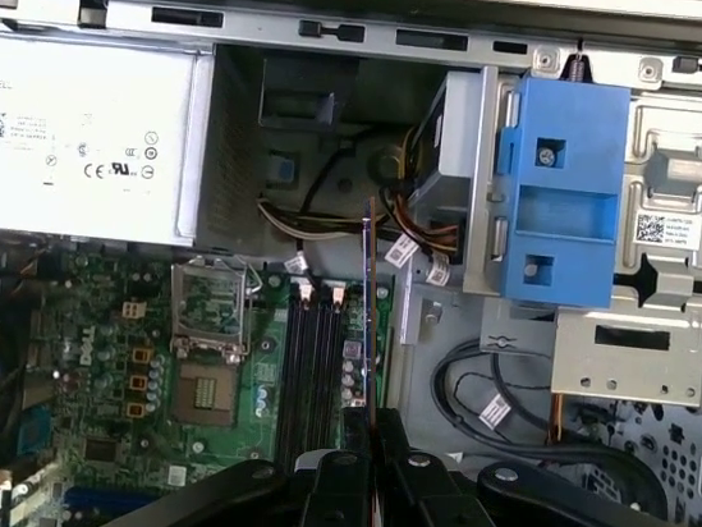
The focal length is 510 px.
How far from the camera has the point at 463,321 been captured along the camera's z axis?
35.5 cm

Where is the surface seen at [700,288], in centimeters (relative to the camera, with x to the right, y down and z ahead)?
(13.4, 1.0, 19.6)

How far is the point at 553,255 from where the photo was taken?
0.19m

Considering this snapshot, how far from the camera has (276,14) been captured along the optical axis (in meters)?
0.19

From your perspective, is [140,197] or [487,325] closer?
[140,197]

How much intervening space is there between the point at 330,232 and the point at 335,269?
0.03 metres

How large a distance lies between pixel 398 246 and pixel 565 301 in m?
0.14

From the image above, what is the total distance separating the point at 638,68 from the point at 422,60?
3.20 inches

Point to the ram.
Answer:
[368,308]

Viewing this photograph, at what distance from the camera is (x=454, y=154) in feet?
0.65

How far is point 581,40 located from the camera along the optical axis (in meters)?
0.19

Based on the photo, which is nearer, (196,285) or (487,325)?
(487,325)

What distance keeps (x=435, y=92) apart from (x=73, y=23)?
154 mm

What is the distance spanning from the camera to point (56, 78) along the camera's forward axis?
0.20 m

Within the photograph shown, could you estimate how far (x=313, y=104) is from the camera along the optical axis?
7.96 inches

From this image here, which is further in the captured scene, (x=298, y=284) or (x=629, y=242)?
(x=298, y=284)

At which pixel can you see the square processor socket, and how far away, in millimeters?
(206, 398), 337 millimeters

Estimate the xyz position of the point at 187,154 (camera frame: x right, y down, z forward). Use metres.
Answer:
(-0.064, -0.043, 0.197)

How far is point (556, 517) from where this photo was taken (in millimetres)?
92
